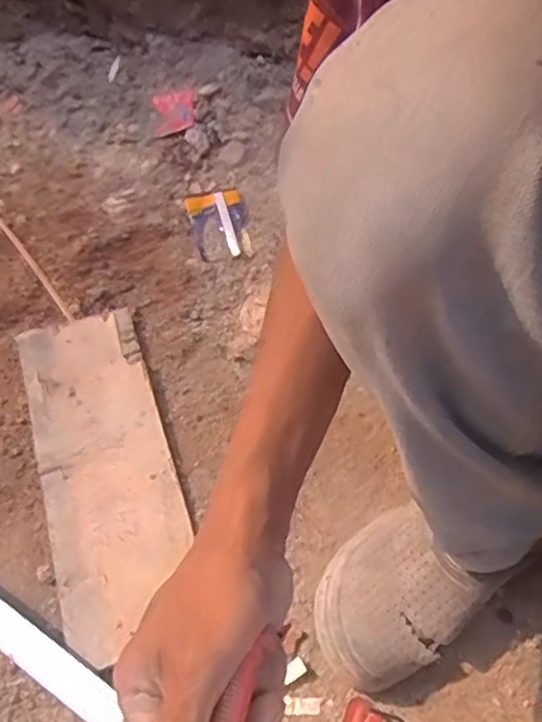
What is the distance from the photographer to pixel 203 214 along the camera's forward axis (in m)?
0.800

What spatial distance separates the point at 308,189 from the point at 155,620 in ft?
0.618

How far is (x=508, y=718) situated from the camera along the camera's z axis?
1.595 feet

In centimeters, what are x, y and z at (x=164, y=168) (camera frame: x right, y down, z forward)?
(-13.7, -24.8, 84.8)

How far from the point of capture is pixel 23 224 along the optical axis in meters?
0.812

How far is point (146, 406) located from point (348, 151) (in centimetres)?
46.6

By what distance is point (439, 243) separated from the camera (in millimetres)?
208

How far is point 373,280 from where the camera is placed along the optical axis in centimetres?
22.7

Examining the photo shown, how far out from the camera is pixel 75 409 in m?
0.642

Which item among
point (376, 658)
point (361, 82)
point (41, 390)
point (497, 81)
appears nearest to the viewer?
point (497, 81)

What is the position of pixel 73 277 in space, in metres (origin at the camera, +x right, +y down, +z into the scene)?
(-0.227, -0.096, 0.757)

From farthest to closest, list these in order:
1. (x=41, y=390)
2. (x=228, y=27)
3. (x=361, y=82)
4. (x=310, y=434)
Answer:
(x=228, y=27) > (x=41, y=390) > (x=310, y=434) > (x=361, y=82)

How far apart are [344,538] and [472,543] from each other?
15.4cm

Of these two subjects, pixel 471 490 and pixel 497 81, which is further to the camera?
pixel 471 490

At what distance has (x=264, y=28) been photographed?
2.889 feet

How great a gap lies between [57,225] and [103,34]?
1.116 ft

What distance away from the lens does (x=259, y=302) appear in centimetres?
71.3

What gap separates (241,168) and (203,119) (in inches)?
3.69

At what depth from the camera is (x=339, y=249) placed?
228 mm

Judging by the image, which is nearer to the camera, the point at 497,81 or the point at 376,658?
the point at 497,81

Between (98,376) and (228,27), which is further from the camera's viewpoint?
(228,27)

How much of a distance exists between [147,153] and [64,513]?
0.497 m

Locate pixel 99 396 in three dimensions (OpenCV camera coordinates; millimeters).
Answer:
(-170, 36, 651)
